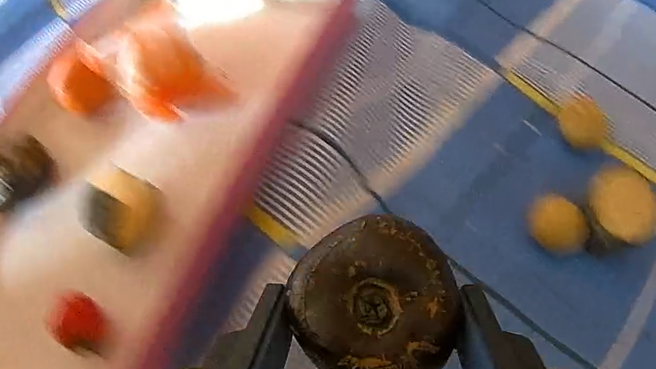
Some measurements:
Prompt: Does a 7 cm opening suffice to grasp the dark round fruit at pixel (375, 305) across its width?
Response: yes

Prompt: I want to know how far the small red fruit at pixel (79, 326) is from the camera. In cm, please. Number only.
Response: 14.9

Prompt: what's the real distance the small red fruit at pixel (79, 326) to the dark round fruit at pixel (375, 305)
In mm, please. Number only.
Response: 134

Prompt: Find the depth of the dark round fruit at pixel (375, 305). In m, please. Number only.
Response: 0.103

